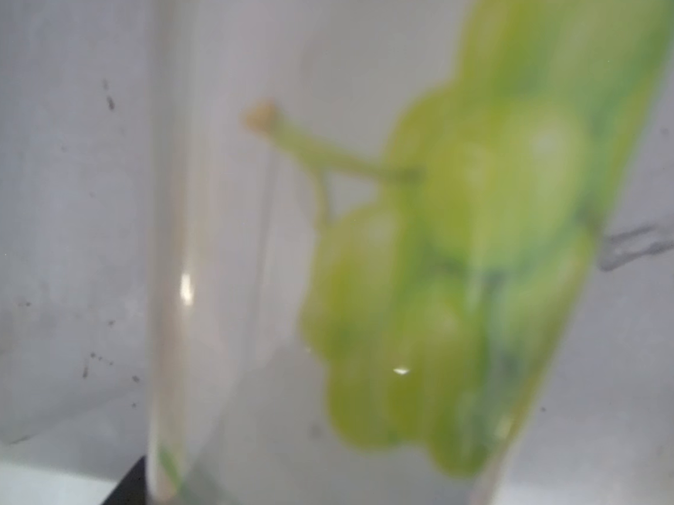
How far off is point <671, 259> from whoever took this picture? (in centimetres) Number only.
8.4
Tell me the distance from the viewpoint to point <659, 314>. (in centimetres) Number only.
8.8
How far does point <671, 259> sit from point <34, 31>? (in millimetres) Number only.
120
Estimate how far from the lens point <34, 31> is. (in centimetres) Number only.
5.7
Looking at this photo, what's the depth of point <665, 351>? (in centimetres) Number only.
9.2
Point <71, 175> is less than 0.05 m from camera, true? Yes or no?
no
